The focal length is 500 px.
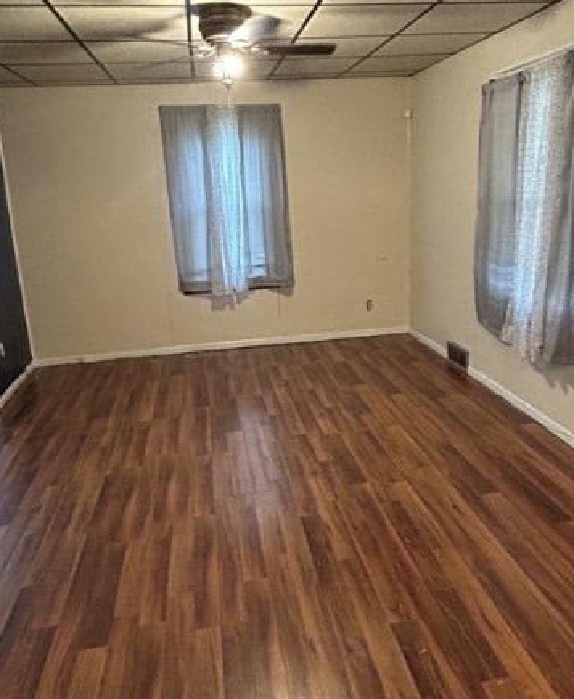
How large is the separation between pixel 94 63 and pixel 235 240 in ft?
6.08

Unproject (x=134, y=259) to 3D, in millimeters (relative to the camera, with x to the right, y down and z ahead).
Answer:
(-1396, -867, 4543)

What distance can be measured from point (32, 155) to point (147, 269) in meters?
1.38

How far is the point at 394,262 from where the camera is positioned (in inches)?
192

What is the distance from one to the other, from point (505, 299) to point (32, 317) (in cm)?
397

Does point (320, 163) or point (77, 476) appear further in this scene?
point (320, 163)

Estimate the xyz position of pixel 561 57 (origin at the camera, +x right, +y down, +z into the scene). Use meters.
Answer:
(1.46, -1.55, 2.38)

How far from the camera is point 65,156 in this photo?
4.15 m

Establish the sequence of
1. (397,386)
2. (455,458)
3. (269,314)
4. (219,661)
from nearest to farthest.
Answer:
(219,661), (455,458), (397,386), (269,314)

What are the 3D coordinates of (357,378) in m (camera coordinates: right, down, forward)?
(0.56, 0.17, 4.09)

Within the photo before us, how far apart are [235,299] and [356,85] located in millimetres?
2301

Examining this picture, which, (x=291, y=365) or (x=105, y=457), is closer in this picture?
(x=105, y=457)

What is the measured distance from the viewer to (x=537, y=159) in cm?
269

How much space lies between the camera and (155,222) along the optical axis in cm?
445

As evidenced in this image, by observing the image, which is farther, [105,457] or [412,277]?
[412,277]

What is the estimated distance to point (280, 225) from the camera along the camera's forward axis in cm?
455

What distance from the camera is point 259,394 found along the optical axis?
3.91 meters

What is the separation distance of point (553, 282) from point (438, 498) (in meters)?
1.29

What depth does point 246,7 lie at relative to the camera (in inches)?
89.1

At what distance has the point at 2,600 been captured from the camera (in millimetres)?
2215

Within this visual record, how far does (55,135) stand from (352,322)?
10.5ft

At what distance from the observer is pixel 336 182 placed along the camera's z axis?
4540 millimetres

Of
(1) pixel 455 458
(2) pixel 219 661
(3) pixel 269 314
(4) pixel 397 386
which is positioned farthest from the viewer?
(3) pixel 269 314
